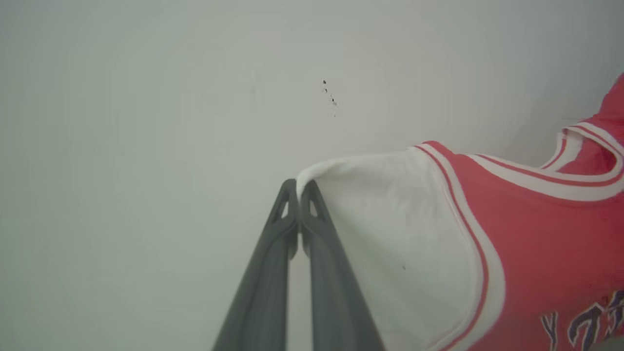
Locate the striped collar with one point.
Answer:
[585,161]

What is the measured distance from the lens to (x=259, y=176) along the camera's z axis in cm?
34.5

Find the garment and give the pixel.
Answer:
(536, 234)

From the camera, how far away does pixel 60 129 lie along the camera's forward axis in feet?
0.910
